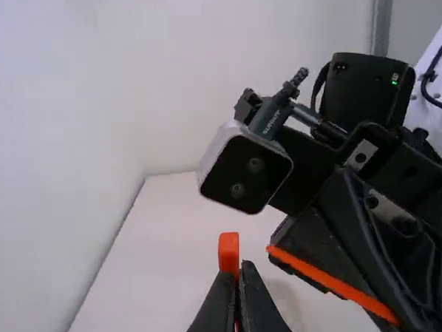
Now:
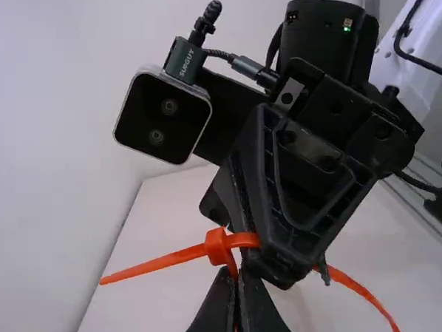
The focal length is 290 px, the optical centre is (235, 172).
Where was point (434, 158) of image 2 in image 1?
hidden
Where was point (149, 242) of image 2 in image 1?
[149, 239]
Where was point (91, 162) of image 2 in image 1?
[99, 157]
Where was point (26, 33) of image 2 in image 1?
[52, 29]
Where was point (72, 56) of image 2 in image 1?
[90, 53]
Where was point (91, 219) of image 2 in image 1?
[95, 213]
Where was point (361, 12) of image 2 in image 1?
moved
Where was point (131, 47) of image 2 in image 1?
[148, 50]
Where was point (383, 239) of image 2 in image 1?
hidden
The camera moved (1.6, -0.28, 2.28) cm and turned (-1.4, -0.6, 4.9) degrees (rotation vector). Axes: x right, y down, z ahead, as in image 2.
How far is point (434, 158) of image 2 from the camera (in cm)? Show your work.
Match in image 1: hidden, so can't triangulate
Estimated depth ~ 73.0 cm
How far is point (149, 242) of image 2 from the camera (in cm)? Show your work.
Match in image 1: (149, 239)
Lens distortion: small
With the camera's turn undone = (149, 239) rotated by (1.4, 0.6, -4.9) degrees = (158, 238)
Disparity in x = 158 - 149 = 9 px, too small to triangulate
Estimated depth ~ 68.8 cm
